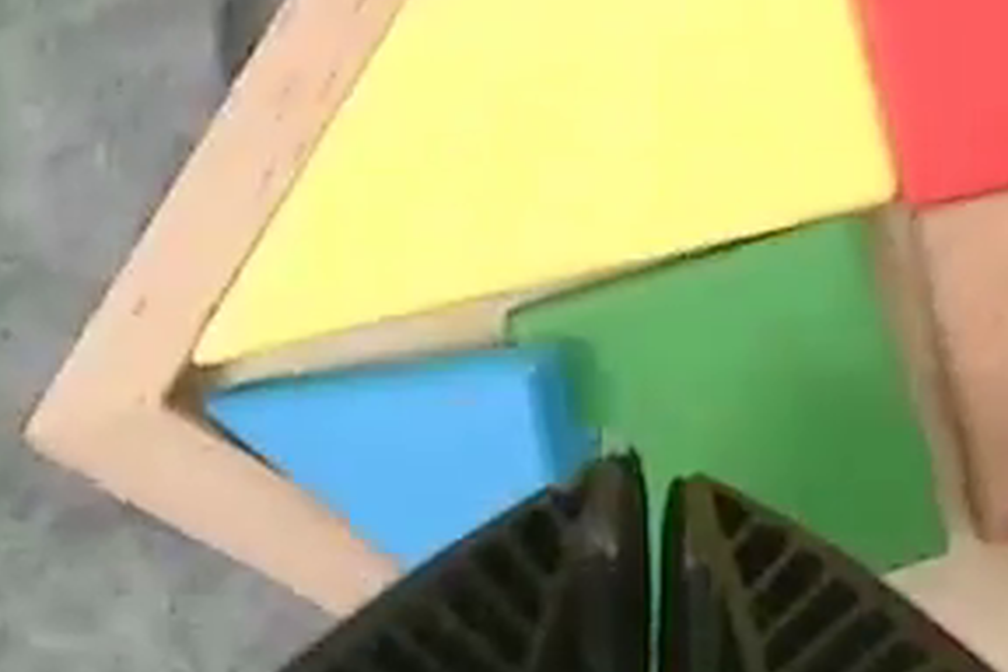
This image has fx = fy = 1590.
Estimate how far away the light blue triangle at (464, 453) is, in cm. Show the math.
Real size ≈ 2.9 cm
Opposite edges: (291, 478), (586, 437)
Size in pixels = sqrt((586 - 291)^2 + (478 - 437)^2) = 298 px
Depth = focal length * real size / size in pixels = 1590 * 2.9 / 298 = 15.5 cm
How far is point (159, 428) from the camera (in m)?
0.155
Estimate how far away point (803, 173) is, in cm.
15.6
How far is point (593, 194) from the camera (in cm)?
15.4
